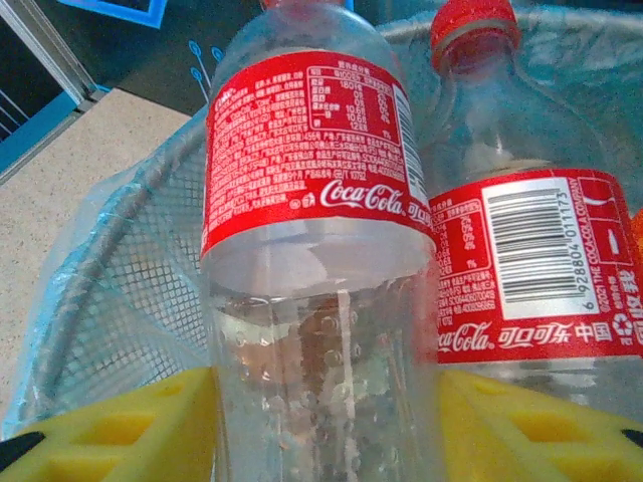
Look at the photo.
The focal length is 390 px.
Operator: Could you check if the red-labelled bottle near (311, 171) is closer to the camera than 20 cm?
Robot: Yes.
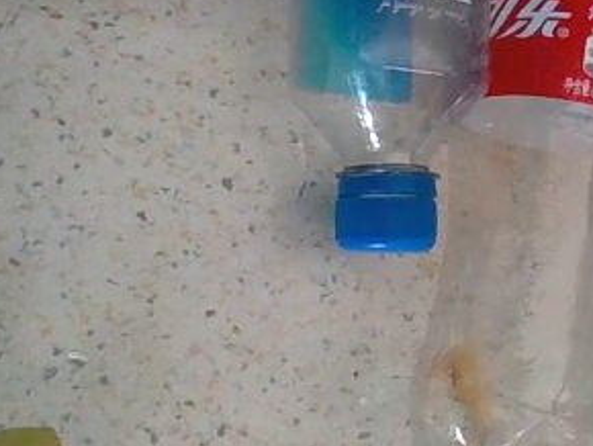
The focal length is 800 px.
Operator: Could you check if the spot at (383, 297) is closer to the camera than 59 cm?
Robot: Yes.
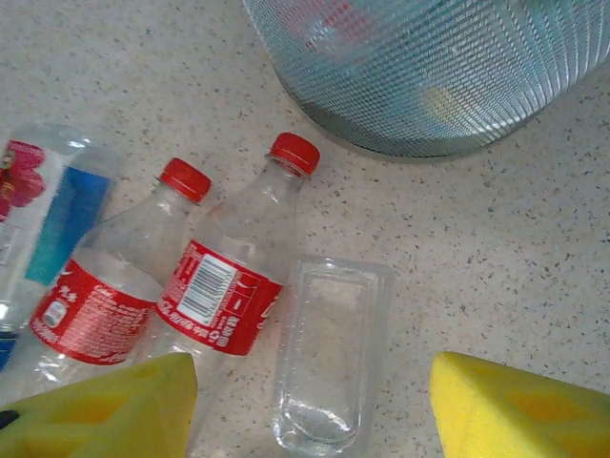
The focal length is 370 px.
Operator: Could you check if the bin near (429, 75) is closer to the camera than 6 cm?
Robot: No.
